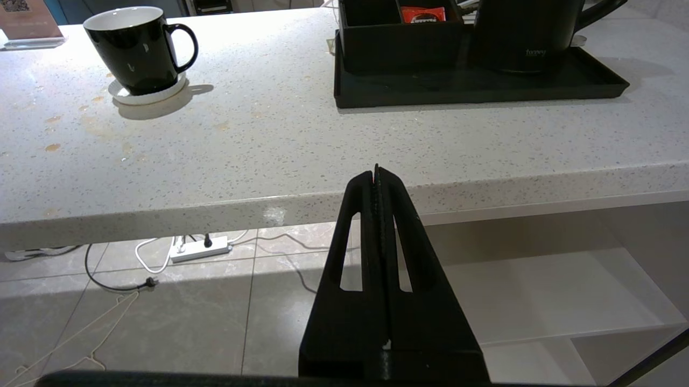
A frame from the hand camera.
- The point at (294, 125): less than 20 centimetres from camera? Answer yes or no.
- No
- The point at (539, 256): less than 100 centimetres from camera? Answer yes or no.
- Yes
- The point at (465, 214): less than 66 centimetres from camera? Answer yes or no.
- Yes
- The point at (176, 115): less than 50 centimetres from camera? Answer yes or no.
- Yes
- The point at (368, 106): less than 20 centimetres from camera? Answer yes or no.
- No
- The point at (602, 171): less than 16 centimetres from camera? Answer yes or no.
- No
